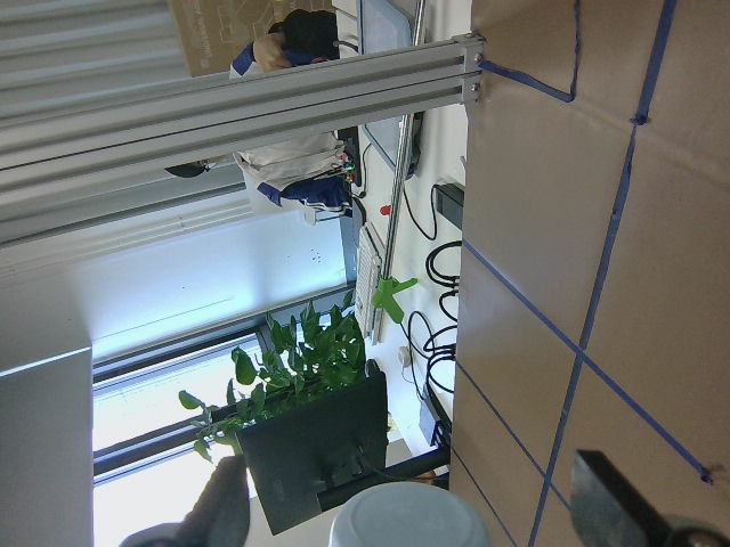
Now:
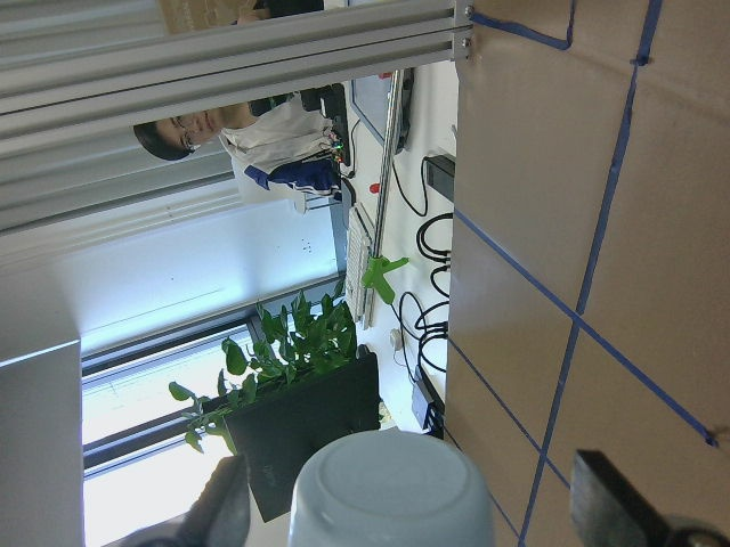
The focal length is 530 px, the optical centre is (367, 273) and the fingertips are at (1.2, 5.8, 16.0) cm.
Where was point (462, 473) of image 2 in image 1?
[468, 523]
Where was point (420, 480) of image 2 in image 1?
[432, 528]
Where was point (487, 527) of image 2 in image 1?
out of view
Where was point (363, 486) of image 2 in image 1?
[386, 532]
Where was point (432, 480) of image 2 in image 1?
[443, 529]
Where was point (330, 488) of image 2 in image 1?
[359, 533]
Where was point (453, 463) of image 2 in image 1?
[461, 515]
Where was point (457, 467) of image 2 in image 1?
[464, 519]
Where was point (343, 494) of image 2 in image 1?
[370, 538]
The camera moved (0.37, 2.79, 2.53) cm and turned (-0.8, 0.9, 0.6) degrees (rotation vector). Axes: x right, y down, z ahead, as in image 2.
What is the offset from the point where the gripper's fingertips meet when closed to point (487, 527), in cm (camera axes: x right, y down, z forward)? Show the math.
In image 1: out of view, so can't triangulate
Depth ~ 14.1 cm
Right of the camera = (x - centre x) * depth / focal length = (487 - 367) * 14.1 / 530 = 3.2 cm
Down from the camera = (y - centre y) * depth / focal length = (527 - 273) * 14.1 / 530 = 6.8 cm
From the fingertips = (right, down, depth) - fingertips = (3.2, 6.8, 14.1) - (1.2, 5.8, 16.0) = (2.0, 1.0, -1.9) cm
Is that point where the fingertips would close? maybe
